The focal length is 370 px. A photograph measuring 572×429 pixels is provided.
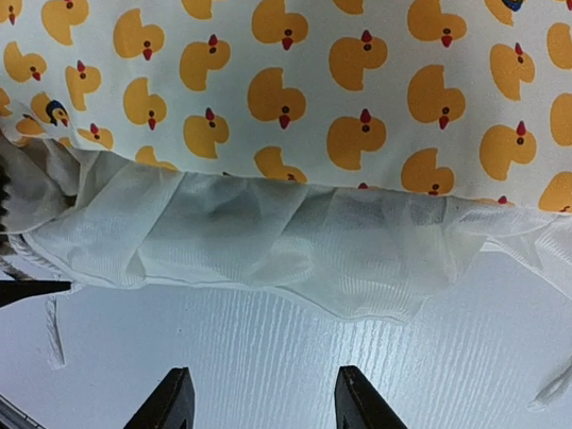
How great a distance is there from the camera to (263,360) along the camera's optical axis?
0.760 ft

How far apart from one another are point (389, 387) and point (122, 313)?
0.201 metres

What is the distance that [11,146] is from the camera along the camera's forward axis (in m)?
0.143

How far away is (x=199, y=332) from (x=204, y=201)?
14.0cm

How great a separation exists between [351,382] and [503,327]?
0.530 ft

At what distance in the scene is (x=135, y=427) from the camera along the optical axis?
6.4cm

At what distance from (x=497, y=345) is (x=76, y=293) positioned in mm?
319

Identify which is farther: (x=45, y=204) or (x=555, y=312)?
(x=555, y=312)

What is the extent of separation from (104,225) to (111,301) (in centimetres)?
15.6

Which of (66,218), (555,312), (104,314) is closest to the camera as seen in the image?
(66,218)

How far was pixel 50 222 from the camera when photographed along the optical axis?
14.1 cm

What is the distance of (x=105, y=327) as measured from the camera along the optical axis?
26.3 centimetres

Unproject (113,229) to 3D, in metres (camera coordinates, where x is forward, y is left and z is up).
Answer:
(0.134, 0.068, -0.007)

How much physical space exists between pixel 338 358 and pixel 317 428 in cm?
5.9

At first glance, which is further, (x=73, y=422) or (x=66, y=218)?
(x=73, y=422)

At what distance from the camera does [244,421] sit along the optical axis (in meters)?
0.238

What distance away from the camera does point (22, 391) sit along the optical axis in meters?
0.306

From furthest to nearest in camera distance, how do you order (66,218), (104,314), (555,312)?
(104,314) → (555,312) → (66,218)

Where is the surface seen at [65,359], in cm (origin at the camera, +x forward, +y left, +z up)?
(28.0, 20.3, -13.8)

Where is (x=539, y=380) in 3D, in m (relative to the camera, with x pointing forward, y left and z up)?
(0.187, -0.170, -0.112)

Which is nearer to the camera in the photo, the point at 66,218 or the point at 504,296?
the point at 66,218

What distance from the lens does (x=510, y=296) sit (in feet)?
0.628

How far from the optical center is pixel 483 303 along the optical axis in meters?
0.196
